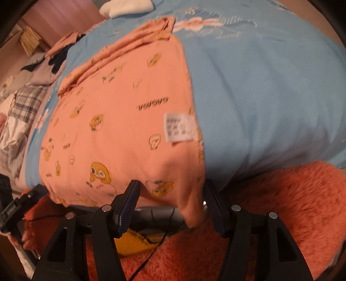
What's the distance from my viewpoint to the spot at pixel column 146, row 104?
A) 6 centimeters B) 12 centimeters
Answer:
B) 12 centimeters
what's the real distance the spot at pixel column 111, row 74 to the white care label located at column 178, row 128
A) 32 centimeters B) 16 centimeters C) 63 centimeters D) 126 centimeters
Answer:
B) 16 centimeters
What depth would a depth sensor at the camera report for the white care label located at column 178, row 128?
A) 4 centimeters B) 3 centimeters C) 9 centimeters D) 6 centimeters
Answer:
C) 9 centimeters
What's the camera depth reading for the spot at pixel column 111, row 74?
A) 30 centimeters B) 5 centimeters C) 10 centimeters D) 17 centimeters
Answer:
D) 17 centimeters
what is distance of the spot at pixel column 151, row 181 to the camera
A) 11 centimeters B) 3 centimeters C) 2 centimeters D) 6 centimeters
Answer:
A) 11 centimeters
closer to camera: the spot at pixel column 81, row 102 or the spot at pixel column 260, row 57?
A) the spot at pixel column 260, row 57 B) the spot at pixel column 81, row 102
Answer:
A) the spot at pixel column 260, row 57
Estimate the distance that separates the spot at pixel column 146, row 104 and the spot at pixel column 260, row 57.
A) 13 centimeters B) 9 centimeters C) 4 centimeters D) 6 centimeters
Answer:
A) 13 centimeters
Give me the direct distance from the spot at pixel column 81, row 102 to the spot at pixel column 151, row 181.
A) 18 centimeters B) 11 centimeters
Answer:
A) 18 centimeters
